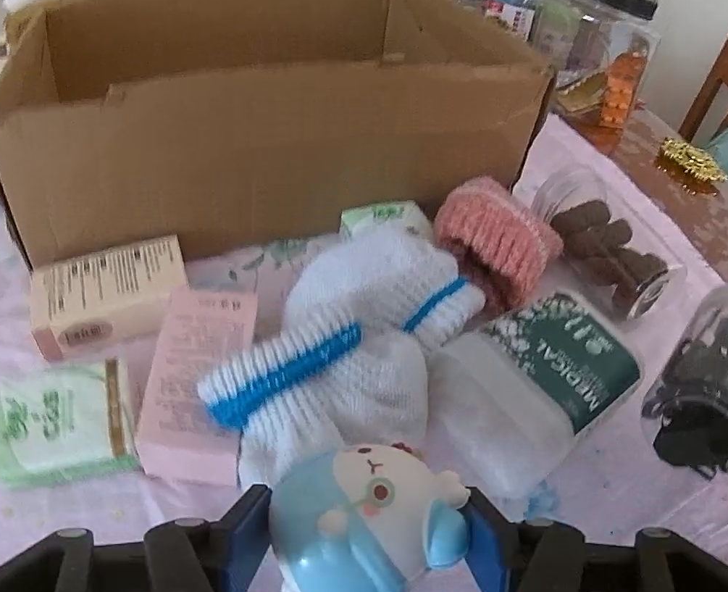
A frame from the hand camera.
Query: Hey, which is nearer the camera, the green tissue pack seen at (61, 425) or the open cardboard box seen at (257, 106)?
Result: the green tissue pack
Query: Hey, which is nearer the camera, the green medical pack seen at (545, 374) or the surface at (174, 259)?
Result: the green medical pack seen at (545, 374)
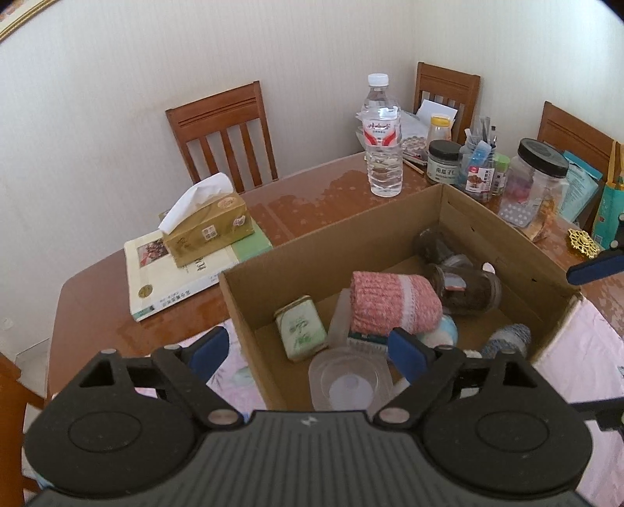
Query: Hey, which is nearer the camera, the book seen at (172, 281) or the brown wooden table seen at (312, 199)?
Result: the book
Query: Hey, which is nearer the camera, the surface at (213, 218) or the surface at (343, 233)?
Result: the surface at (343, 233)
